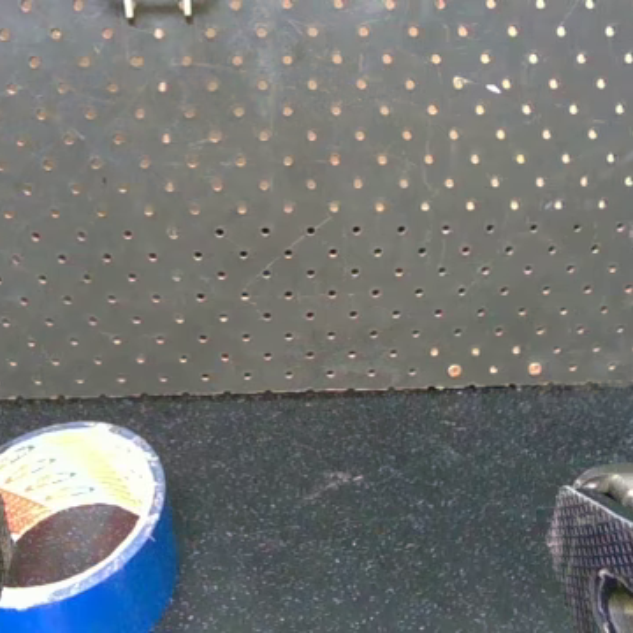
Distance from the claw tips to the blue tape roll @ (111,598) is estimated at 146mm.
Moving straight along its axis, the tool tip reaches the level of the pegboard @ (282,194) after 239mm.
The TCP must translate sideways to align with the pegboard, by 4mm left.
